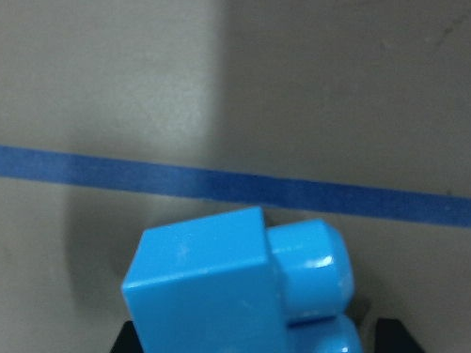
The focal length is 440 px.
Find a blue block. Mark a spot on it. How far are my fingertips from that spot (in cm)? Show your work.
Where the fingertips would meet: pixel (264, 330), depth: about 16.0 cm
Blue block: pixel (227, 295), depth: about 10.6 cm
Forward = object depth - fingertip depth = 10.6 - 16.0 = -5.4 cm
Right of the fingertips: about -1.3 cm
Down from the fingertips: about -2.8 cm
Distance = sqrt(forward^2 + right^2 + down^2) = sqrt((-5.4)^2 + (-1.3)^2 + (-2.8)^2) = 6.2 cm
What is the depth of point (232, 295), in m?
0.106
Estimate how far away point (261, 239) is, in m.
0.111
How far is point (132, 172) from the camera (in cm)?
13.1
